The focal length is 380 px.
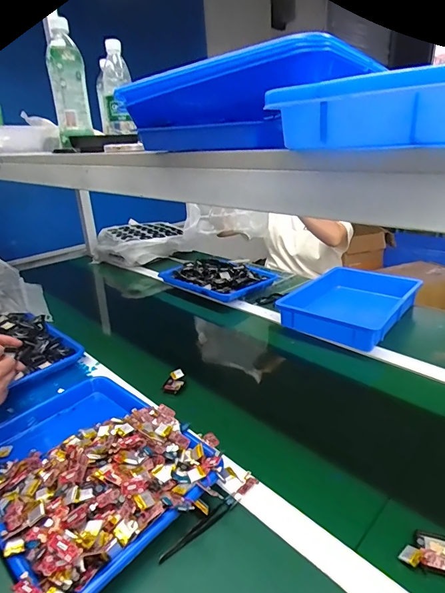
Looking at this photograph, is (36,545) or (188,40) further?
(188,40)

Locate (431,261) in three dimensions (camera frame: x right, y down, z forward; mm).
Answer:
(1324, -222, 2394)

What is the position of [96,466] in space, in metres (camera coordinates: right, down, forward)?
(-0.155, 0.211, 0.468)

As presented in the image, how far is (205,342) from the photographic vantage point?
4.779 feet

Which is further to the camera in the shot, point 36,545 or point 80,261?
point 80,261

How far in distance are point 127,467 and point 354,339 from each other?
51.7 cm

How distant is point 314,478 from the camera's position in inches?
34.03

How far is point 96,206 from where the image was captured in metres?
1.32

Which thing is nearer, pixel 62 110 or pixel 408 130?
pixel 408 130

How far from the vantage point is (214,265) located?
1.22m

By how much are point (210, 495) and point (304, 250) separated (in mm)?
1013

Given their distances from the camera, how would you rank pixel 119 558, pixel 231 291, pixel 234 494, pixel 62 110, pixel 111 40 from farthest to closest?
1. pixel 231 291
2. pixel 111 40
3. pixel 62 110
4. pixel 234 494
5. pixel 119 558

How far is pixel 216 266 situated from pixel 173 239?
0.24 metres

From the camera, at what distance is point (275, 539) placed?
45.8cm

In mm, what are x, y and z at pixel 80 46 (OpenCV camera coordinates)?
(-274, -484, 732)

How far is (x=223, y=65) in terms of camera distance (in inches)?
11.85

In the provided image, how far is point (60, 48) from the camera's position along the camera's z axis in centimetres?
62.5

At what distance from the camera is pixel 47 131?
3.403 ft

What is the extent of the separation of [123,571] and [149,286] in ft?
3.35

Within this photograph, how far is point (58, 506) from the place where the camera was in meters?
0.42

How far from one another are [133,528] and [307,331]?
1.809 ft

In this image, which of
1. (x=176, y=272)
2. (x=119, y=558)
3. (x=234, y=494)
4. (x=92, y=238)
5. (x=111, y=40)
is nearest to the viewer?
(x=119, y=558)

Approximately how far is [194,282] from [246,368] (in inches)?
18.28
